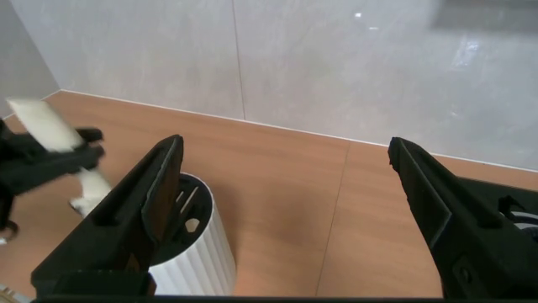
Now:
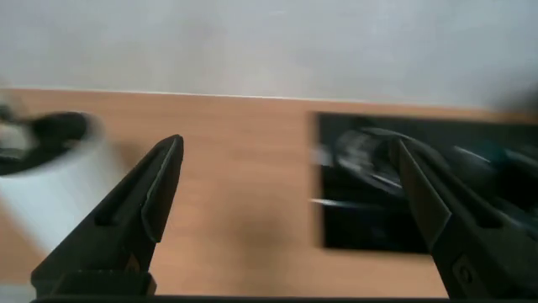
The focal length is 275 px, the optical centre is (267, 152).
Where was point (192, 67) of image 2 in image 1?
[288, 101]
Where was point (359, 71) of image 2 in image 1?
[496, 126]
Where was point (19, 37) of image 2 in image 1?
[129, 59]
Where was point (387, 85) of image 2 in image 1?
[535, 146]
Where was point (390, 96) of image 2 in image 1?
[535, 159]
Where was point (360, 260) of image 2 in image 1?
out of view
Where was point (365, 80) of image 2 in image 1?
[502, 137]
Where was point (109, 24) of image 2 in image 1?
[211, 53]
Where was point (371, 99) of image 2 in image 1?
[505, 160]
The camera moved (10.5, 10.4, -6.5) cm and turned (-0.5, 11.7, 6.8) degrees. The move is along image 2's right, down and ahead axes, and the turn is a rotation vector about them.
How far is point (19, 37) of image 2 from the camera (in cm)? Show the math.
Same point in image 1: (129, 59)
Lens distortion: small
With the camera's turn undone = (129, 59) rotated by (0.5, -11.7, -6.8) degrees = (36, 66)
Disparity in y = 66 - 37 = 29 px
Pixels from centre = 66 - 152 = -86 px
Depth = (focal length · move down - pixels from centre · move ahead) / disparity = (275 · 10.4 - (-86) · (-6.5)) / 29 = (2860 - 559) / 29 = 2301 / 29 = 79.3 cm
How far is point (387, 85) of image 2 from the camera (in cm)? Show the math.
Same point in image 1: (535, 146)
Lens distortion: small
With the camera's turn undone = (535, 146) rotated by (0.5, -11.7, -6.8) degrees = (441, 121)
Disparity in x = 441 - 387 = 54 px
Pixels from centre = 441 - 267 = 174 px
Depth = (focal length · move right - pixels from centre · move ahead) / disparity = (275 · 10.5 - 174 · (-6.5)) / 54 = (2887.5 - (-1131)) / 54 = 4018.5 / 54 = 74.4 cm
